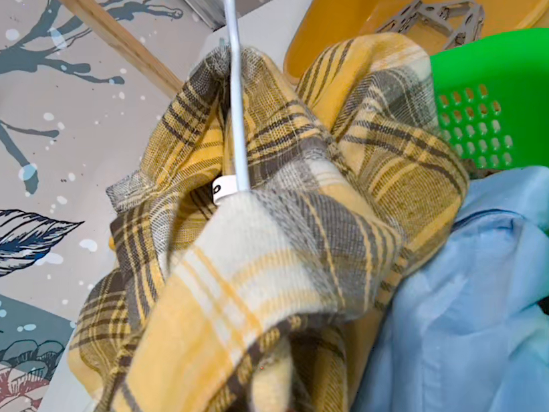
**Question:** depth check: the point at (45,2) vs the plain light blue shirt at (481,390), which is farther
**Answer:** the point at (45,2)

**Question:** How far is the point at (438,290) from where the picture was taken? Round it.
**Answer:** approximately 17 centimeters

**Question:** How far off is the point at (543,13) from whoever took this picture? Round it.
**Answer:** approximately 28 centimeters

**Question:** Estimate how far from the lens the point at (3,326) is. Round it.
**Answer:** approximately 63 centimeters

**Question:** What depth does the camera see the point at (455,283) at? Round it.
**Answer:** approximately 17 centimeters

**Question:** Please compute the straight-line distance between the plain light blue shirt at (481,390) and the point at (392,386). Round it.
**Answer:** approximately 3 centimeters

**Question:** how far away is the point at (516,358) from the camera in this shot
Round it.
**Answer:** approximately 15 centimeters

